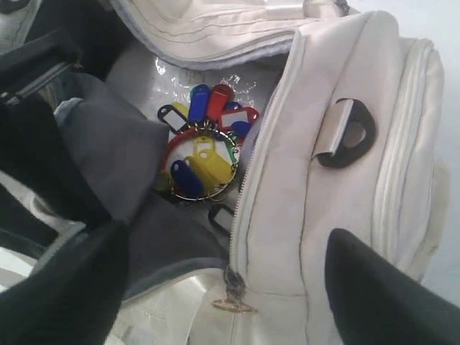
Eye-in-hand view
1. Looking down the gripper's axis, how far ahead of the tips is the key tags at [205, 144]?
25.9 cm
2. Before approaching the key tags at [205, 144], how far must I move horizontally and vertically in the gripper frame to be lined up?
Left by 2.2 cm; down by 4.6 cm
